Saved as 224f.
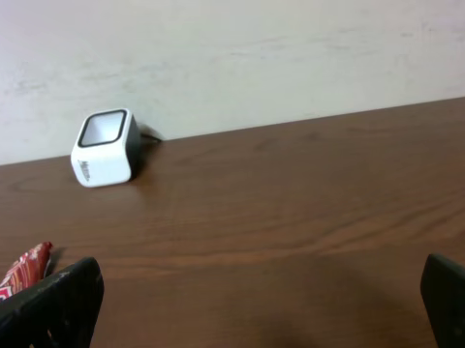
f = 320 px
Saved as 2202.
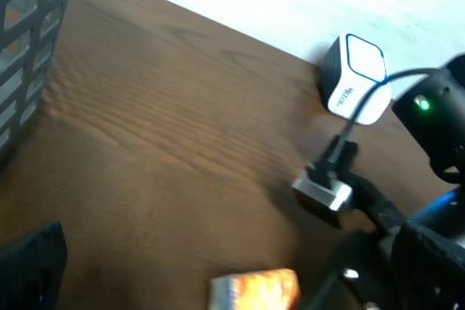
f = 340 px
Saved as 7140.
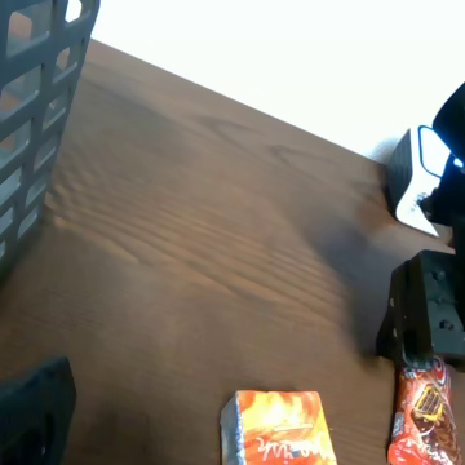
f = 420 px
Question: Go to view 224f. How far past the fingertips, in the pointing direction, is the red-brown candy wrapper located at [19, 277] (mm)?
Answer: Around 171 millimeters forward.

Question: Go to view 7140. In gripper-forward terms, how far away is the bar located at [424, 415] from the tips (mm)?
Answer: 125 millimeters.

